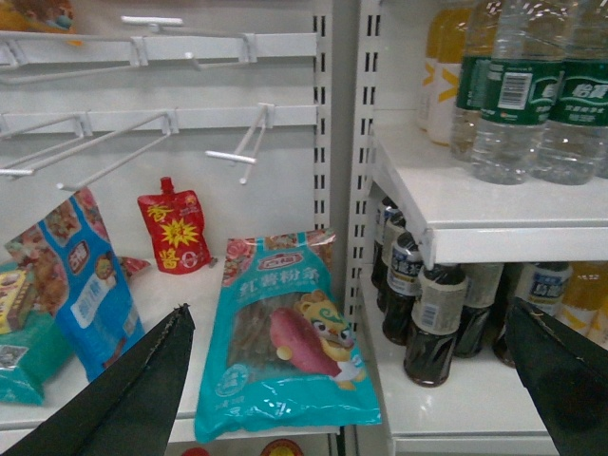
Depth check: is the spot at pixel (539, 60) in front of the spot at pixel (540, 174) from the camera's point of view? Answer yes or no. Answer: yes
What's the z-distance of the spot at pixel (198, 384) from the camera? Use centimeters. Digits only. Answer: 46.8
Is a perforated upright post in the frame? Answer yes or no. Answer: yes
